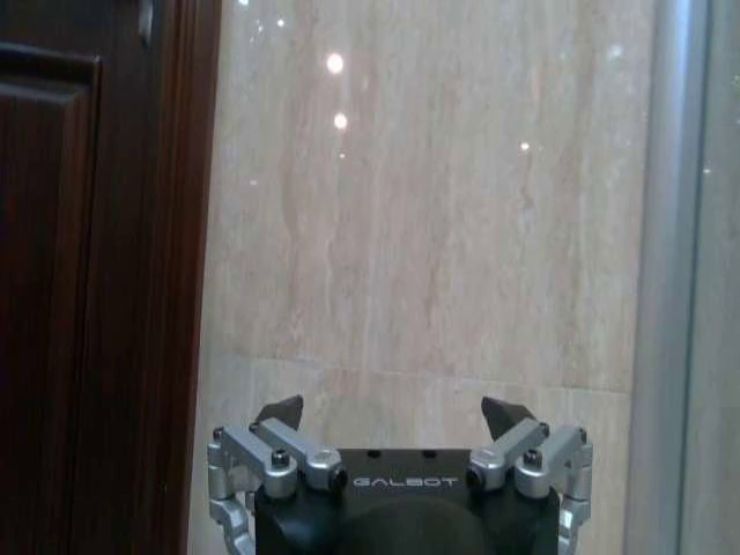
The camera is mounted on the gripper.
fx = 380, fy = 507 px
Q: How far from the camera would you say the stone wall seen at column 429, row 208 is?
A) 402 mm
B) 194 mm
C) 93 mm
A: A
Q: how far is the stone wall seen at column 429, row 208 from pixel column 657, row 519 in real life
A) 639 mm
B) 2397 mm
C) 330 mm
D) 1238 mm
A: C
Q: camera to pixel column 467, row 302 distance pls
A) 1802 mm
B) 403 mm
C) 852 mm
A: B
